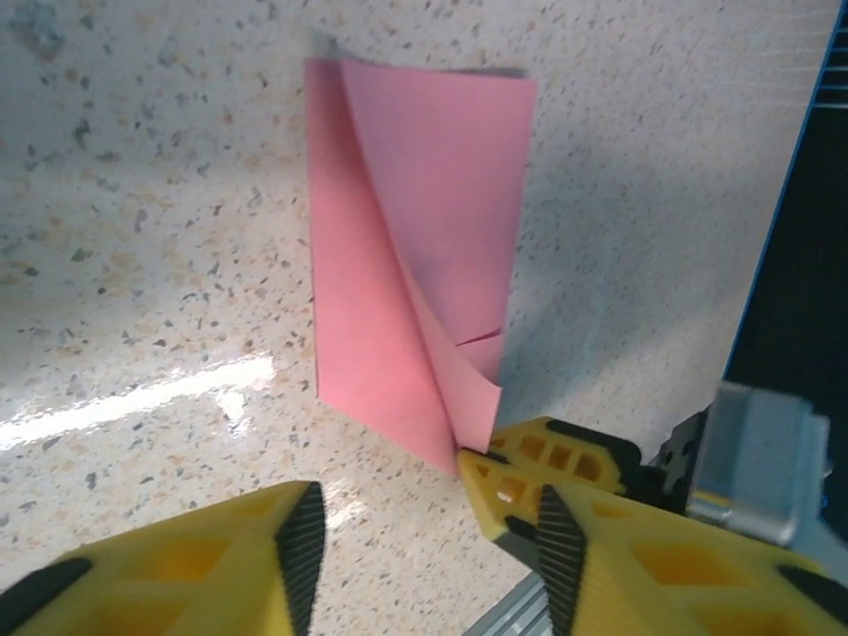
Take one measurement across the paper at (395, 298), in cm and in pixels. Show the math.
Actual span ≈ 12.2 cm
Edges: (381, 433), (421, 72)
Span in pixels = √((421 - 381)² + (433 - 72)²) = 363 px
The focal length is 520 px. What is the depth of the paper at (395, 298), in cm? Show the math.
Distance from the camera = focal length × actual span / span in pixels = 520 × 12.2 / 363 = 17.5 cm
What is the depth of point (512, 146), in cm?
19.5
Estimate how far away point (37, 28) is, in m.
0.090
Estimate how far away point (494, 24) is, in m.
0.169
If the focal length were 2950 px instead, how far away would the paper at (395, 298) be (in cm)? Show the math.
Distance from the camera = focal length × actual span / span in pixels = 2950 × 12.2 / 363 = 99.1 cm
